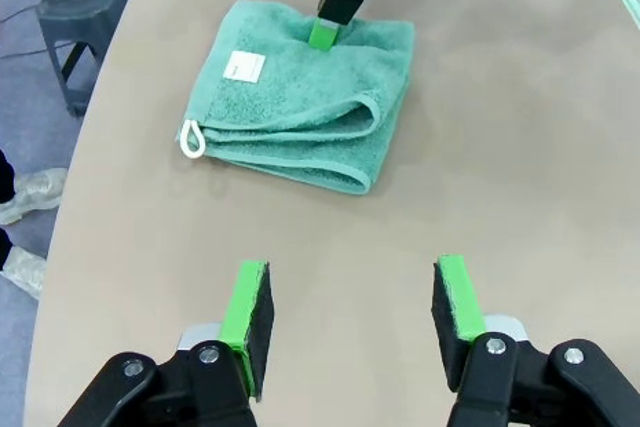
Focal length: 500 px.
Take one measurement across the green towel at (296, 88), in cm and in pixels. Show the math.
Real span ≈ 17.6 cm
Edges: (204, 67), (398, 112)
Apparent span = √((398 - 204)² + (112 - 67)²) = 199 px
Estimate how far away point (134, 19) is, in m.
0.49
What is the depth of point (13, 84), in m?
1.58
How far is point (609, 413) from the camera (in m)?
0.07
